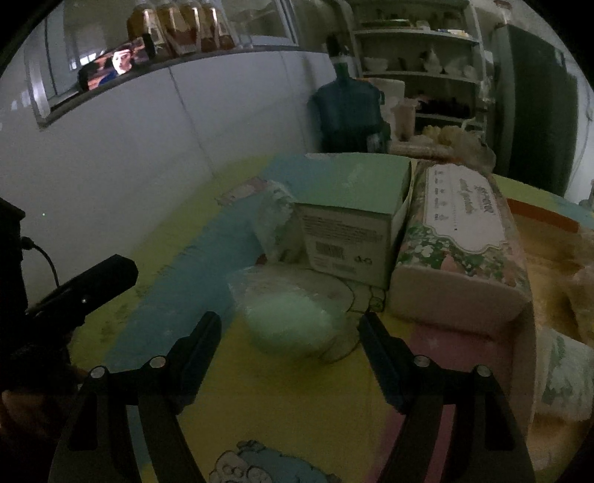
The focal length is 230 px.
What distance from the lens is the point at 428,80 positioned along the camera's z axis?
1170 millimetres

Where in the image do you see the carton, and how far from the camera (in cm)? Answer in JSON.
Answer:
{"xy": [356, 215], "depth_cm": 12.5}

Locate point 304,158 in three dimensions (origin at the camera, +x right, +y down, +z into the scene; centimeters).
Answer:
(2.2, -16.4, 37.1)

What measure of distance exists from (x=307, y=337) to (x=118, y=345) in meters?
0.205

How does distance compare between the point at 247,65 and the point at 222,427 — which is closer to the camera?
the point at 222,427

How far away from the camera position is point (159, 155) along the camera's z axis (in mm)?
323

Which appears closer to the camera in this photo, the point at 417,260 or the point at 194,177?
the point at 417,260

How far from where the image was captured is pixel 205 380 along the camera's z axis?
13.7cm

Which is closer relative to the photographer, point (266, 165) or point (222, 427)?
point (222, 427)

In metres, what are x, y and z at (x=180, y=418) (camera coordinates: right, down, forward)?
(-0.080, 0.117, 0.117)

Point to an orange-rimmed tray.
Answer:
(542, 219)

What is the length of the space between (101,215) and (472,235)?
419mm

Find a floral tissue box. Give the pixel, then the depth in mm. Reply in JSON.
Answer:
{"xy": [460, 238], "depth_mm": 98}

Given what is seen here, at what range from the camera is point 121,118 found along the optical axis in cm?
23.9

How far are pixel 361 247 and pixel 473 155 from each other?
0.944 metres

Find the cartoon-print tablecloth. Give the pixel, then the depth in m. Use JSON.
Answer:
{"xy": [260, 401], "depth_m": 0.120}

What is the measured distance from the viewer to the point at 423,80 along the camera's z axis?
1197 millimetres

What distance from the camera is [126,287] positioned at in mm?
108

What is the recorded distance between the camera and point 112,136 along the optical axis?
23.6 cm

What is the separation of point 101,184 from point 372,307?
1.250 feet

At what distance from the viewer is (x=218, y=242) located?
0.253m

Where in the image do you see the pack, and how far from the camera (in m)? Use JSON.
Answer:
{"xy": [277, 219], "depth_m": 0.184}
